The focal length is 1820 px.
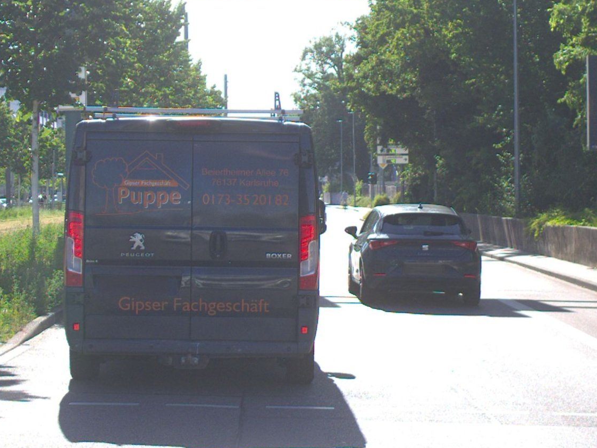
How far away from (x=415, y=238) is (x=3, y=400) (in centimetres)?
1258

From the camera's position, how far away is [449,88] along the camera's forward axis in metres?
69.2

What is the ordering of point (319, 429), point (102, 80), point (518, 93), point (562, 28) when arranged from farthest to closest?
point (518, 93) → point (562, 28) → point (102, 80) → point (319, 429)

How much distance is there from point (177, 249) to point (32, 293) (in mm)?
8686

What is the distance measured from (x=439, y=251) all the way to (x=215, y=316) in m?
11.9

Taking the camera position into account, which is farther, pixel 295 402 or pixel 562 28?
pixel 562 28

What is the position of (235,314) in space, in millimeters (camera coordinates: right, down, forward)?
(-478, 685, 13822)

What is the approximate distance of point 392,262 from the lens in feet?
83.7

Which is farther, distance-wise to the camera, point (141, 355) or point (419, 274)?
point (419, 274)

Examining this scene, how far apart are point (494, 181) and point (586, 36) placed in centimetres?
2172

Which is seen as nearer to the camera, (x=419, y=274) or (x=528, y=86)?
(x=419, y=274)

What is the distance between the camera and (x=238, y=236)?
13822 millimetres

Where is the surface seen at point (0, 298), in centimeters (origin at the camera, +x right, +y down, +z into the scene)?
(-341, 84, 2072)

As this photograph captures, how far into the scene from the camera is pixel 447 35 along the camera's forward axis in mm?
63408

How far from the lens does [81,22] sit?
101 feet

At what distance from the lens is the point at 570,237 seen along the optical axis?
137 ft

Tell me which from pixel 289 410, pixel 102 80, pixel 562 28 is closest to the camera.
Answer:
pixel 289 410

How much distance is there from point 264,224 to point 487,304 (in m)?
12.2

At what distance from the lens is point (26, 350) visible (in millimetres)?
17926

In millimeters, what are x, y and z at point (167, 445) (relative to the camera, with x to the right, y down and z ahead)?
(-817, 1365, 11324)

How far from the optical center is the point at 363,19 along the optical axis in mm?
71151

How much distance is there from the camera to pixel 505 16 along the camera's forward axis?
5435 cm

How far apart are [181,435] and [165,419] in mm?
988
